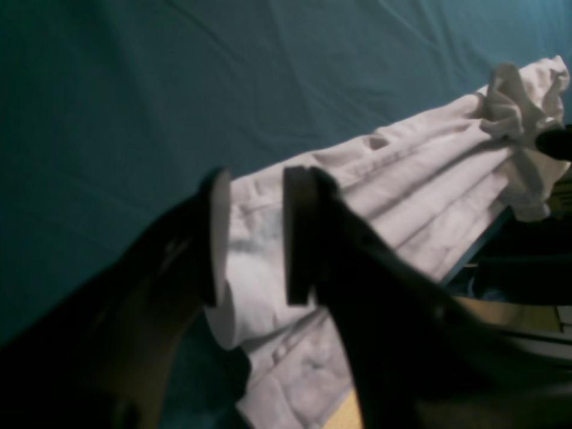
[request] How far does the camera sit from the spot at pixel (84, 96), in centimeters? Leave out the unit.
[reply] 18.2
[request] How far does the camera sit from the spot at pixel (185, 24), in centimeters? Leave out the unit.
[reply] 22.4
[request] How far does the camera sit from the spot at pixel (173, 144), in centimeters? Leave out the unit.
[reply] 21.0
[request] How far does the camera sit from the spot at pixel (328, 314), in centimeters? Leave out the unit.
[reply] 24.6
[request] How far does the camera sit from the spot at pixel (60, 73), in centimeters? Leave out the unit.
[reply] 17.6
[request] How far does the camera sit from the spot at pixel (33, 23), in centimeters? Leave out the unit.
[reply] 17.1
